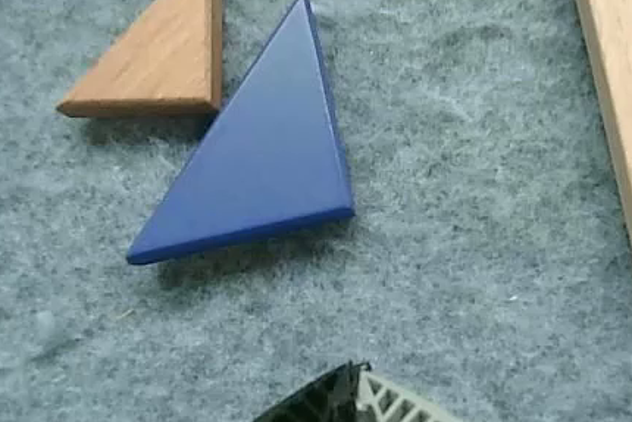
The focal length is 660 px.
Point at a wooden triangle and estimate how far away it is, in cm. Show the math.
Pixel: (165, 59)
Edge pixels: (132, 24), (218, 106)
Size in pixels = sqrt((218 - 132)**2 + (106 - 24)**2) = 119 px
True size ~ 2.5 cm
Depth = focal length * true size / size in pixels = 660 * 2.5 / 119 = 13.9 cm
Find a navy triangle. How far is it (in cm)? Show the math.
Pixel: (266, 155)
Edge pixels: (210, 125), (347, 217)
Size in pixels = sqrt((347 - 210)**2 + (217 - 125)**2) = 165 px
True size ~ 3.4 cm
Depth = focal length * true size / size in pixels = 660 * 3.4 / 165 = 13.6 cm
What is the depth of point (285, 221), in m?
0.132
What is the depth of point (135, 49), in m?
0.138
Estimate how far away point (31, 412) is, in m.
0.145
